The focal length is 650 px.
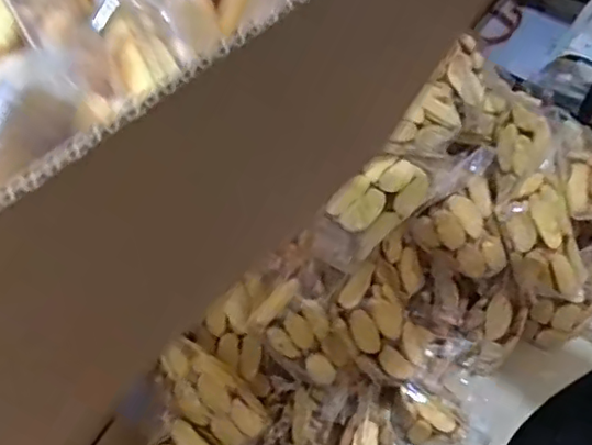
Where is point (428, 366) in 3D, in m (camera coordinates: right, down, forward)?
(0.229, 0.249, 1.133)

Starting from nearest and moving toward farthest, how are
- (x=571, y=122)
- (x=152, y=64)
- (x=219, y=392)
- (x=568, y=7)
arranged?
(x=152, y=64) < (x=219, y=392) < (x=571, y=122) < (x=568, y=7)

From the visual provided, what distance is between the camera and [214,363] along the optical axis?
99.4cm

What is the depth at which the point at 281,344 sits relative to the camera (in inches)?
39.74

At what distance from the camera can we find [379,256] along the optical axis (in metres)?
1.106

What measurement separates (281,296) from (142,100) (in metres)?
0.841

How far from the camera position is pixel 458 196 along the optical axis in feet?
3.559

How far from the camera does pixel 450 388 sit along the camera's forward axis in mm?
1146

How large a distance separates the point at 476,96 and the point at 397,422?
604 millimetres

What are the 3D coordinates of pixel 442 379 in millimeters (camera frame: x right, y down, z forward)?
(253, 274, 1139)

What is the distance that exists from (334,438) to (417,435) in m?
0.164

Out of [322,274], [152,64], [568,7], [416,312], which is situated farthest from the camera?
[568,7]

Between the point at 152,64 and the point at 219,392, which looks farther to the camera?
the point at 219,392

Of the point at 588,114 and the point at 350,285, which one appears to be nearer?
the point at 350,285

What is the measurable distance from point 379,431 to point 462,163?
1.543 feet

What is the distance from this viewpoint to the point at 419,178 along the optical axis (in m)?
1.049

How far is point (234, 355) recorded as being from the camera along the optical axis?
1.062m

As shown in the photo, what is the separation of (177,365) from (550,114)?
2.978 ft

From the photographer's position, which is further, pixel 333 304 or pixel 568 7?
pixel 568 7

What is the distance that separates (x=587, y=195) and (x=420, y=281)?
30.9 centimetres

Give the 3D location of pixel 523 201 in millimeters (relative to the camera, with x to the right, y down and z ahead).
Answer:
(374, -33, 1108)

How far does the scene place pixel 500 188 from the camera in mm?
1236

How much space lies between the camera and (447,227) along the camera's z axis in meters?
1.088
